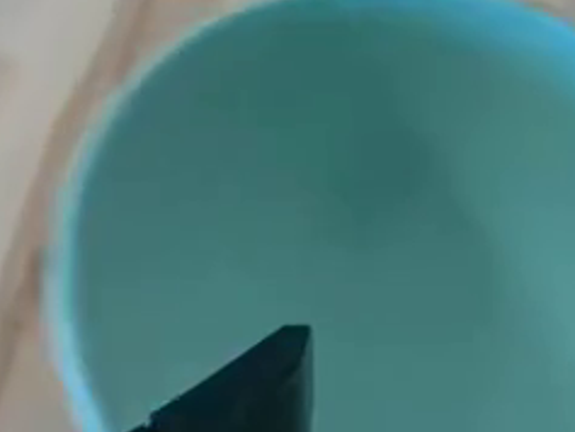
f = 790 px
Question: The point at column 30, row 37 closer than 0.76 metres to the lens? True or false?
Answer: true

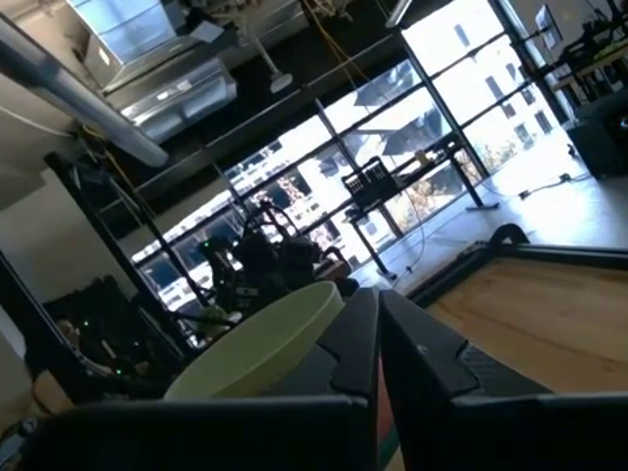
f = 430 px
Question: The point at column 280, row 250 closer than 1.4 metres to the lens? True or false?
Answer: true

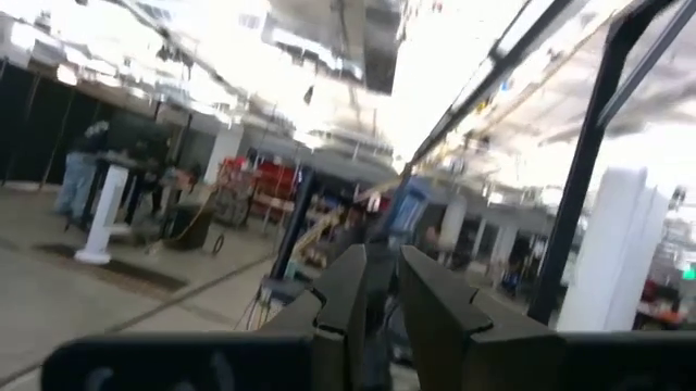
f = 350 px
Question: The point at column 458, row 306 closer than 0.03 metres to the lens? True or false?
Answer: false

